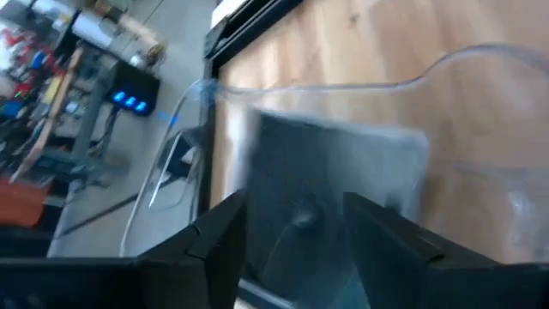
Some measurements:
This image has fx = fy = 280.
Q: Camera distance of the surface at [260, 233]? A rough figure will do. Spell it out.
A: Eleven inches
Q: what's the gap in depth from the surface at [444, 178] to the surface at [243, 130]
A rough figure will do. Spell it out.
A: Seven inches
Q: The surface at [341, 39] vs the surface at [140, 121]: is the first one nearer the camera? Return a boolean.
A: True
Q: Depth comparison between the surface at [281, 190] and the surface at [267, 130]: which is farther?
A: The surface at [267, 130]
